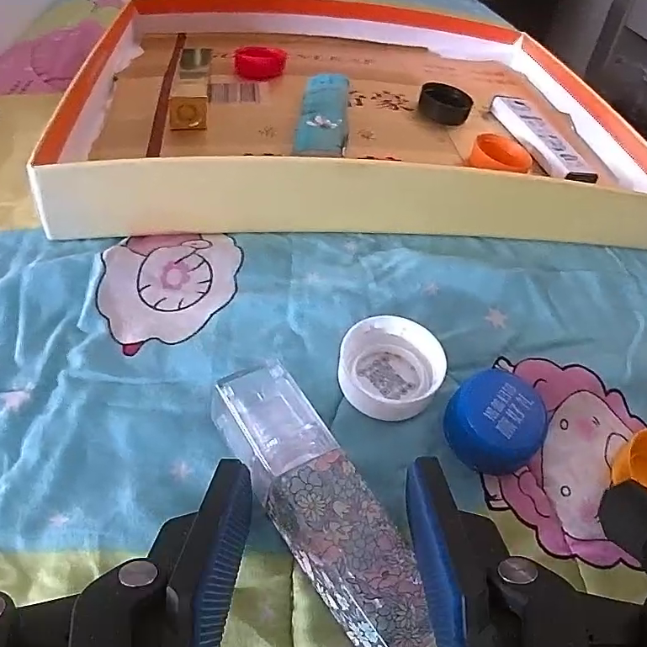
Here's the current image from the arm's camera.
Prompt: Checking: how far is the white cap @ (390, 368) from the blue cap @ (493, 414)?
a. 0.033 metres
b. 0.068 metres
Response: a. 0.033 metres

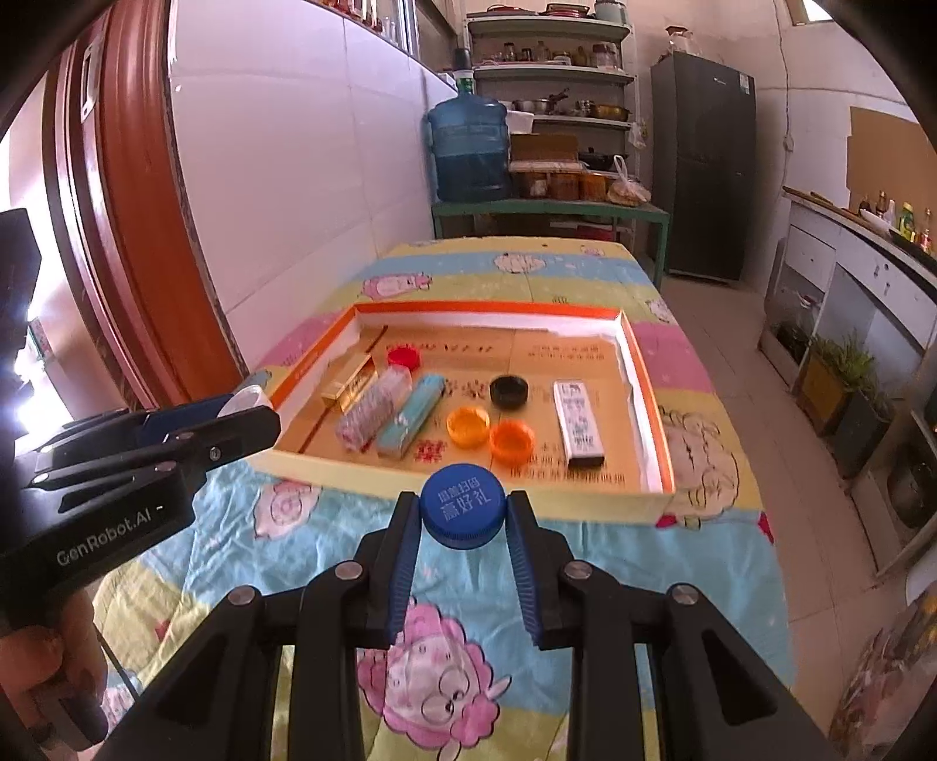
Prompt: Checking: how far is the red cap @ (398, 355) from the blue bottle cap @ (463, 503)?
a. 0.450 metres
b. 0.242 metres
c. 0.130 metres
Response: b. 0.242 metres

